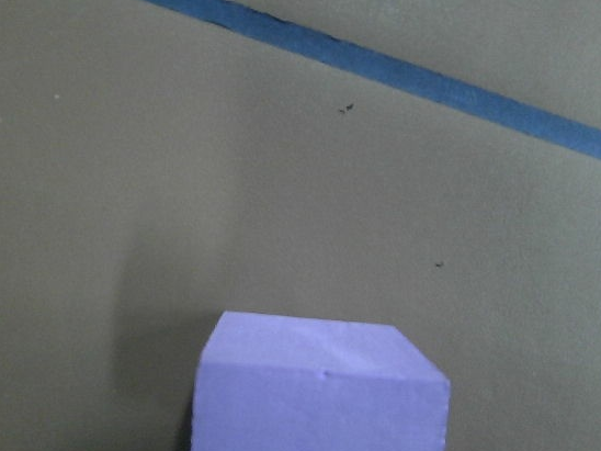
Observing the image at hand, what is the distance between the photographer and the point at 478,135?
181 millimetres

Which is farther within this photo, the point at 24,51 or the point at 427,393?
the point at 24,51

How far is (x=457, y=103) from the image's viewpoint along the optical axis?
0.593 feet

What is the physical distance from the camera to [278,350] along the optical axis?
5.14 inches

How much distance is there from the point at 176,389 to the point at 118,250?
0.171ft

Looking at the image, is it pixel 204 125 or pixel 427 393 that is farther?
pixel 204 125

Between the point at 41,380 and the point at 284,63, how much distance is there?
0.454 ft

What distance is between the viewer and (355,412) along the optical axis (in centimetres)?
11.9

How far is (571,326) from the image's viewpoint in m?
0.184

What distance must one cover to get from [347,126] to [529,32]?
0.242 feet

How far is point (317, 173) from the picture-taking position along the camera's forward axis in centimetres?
17.8

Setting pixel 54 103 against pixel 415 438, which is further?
pixel 54 103

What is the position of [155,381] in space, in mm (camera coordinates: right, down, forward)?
(-51, 54, 176)

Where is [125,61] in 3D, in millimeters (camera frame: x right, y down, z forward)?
(-60, -56, 175)

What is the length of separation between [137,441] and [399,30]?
0.171 meters

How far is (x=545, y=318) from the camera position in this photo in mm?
183

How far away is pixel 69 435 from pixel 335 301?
103 millimetres

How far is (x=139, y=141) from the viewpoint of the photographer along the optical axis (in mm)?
175

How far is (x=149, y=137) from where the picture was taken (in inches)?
6.90

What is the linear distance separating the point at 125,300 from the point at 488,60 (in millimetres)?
153

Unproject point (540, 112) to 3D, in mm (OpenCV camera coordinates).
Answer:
(86, -40, 182)
